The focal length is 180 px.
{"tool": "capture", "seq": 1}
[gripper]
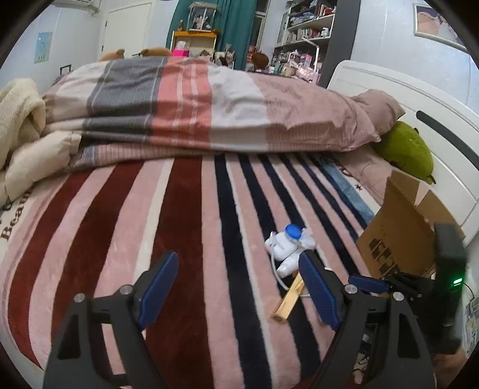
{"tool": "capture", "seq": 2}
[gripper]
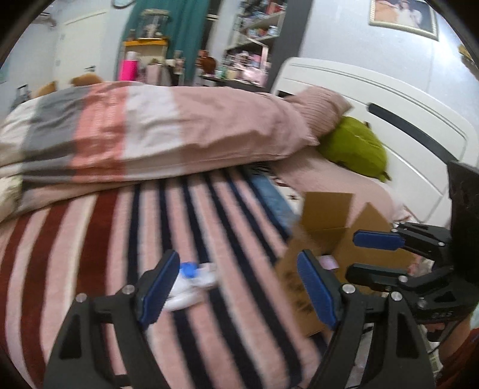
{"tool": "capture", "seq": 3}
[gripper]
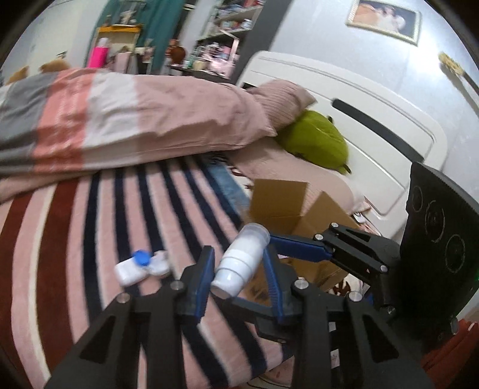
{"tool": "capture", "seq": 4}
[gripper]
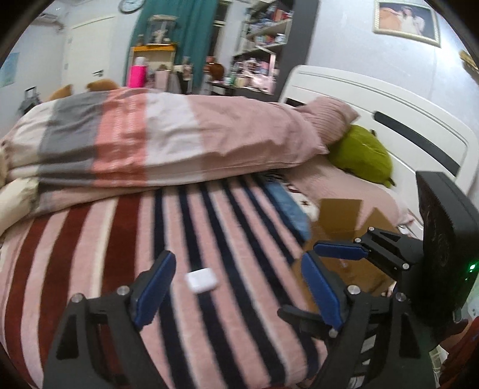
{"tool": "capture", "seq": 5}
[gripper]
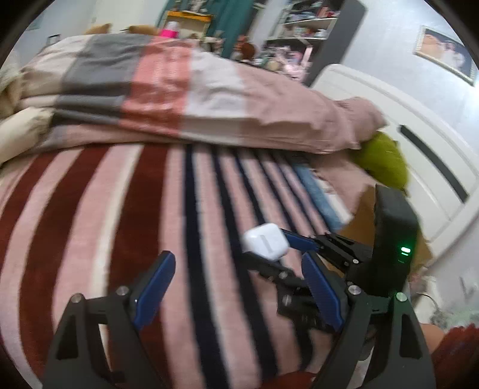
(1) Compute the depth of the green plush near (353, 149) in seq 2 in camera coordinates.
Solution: Close to 57.8 centimeters.
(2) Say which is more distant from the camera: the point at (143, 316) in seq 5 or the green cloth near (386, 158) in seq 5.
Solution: The green cloth near (386, 158) in seq 5 is further away.
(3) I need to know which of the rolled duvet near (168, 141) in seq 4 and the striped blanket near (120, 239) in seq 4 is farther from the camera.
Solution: It's the rolled duvet.
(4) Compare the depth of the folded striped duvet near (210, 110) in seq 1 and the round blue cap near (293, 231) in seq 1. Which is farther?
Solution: The farther one is the folded striped duvet.
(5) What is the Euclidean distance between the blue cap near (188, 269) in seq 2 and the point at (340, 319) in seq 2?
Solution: 25.5 centimeters
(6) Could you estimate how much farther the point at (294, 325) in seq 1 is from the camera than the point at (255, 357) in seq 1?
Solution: Something like 3.7 centimeters.
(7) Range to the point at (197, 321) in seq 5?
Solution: I'd say 18.3 centimeters.
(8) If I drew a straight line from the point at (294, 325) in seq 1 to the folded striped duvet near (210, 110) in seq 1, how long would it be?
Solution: Close to 49.5 centimeters.
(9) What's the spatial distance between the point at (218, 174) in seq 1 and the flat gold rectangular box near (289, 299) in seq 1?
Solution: roughly 31.4 centimeters
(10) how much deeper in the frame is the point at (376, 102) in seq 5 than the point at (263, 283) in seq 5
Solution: The point at (376, 102) in seq 5 is farther by 47.6 centimeters.
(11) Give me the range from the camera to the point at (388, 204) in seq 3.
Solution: 56.2 centimeters, roughly.
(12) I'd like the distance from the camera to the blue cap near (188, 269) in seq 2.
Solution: Approximately 27.4 centimeters.
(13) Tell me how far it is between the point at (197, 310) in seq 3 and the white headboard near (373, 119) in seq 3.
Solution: Estimated: 89.7 centimeters.
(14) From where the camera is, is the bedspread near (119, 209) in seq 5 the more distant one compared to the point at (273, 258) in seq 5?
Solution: Yes.
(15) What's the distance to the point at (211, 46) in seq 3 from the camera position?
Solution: Depth: 151.6 centimeters.
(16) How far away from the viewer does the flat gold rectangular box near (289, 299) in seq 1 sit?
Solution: Somewhere near 20.4 centimeters.
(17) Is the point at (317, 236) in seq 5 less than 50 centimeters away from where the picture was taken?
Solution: Yes.
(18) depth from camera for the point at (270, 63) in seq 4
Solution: Depth: 144.3 centimeters.
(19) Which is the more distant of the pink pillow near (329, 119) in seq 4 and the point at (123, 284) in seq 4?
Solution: Probably the pink pillow near (329, 119) in seq 4.
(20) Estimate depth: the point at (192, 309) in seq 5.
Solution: It's roughly 19.2 centimeters from the lens.
